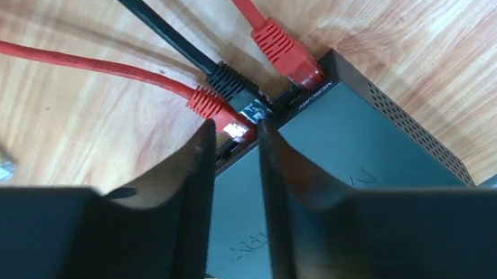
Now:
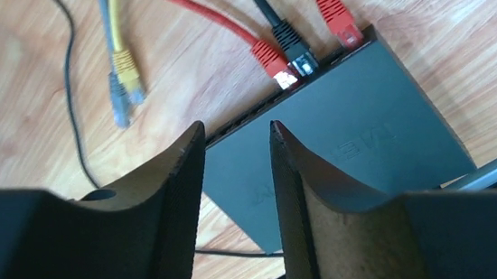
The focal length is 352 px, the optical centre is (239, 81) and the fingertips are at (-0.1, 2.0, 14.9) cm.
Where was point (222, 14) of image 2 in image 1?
[142, 67]
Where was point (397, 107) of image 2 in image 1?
[377, 150]
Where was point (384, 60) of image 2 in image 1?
[352, 101]
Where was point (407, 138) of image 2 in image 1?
[395, 179]
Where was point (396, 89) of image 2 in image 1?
[373, 131]
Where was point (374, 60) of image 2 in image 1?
[340, 103]
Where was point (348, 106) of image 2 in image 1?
[318, 156]
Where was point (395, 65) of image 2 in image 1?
[367, 106]
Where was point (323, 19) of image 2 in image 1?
[268, 59]
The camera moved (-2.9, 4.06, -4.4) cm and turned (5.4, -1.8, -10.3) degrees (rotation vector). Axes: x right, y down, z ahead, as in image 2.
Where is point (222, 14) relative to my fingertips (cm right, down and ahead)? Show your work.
Match in image 1: (142, 67)
Lens distortion: small
Corrected for the turn = (142, 67) rotated by (-5.4, 1.8, 10.3) degrees = (155, 84)
Disparity in y = 84 - 14 = 70 px
Pixels from centre = 84 - 81 = 3 px
Depth = (focal length · move down - pixels from centre · move ahead) / disparity = (352 · 4.06 - 3 · (-4.4)) / 70 = (1429.12 - (-13.2)) / 70 = 1442.32 / 70 = 20.6 cm
Right of the camera = (x - centre x) · depth / focal length = (222 - 239) · 20.6 / 352 = -1.0 cm
Down from the camera = (y - centre y) · depth / focal length = (14 - 81) · 20.6 / 352 = -3.9 cm
Offset = (right, down, depth) - fingertips = (-1.0, -3.9, 20.6) - (-0.1, 2.0, 14.9) = (-0.9, -5.9, 5.7) cm
Would closing now pinch that exact spot? no
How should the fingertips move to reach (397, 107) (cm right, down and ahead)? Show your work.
Match in image 1: (377, 150)
Lens distortion: small
Corrected for the turn = (377, 150) rotated by (-5.4, 1.8, 10.3) degrees = (376, 212)
Disparity in y = 212 - 107 = 105 px
Pixels from centre = 212 - 81 = 131 px
Depth = (focal length · move down - pixels from centre · move ahead) / disparity = (352 · 4.06 - 131 · (-4.4)) / 105 = (1429.12 - (-576.4)) / 105 = 2005.52 / 105 = 19.1 cm
Right of the camera = (x - centre x) · depth / focal length = (397 - 239) · 19.1 / 352 = 8.6 cm
Down from the camera = (y - centre y) · depth / focal length = (107 - 81) · 19.1 / 352 = 1.4 cm
Offset = (right, down, depth) - fingertips = (8.6, 1.4, 19.1) - (-0.1, 2.0, 14.9) = (8.7, -0.6, 4.2) cm
Would closing now pinch that exact spot? no
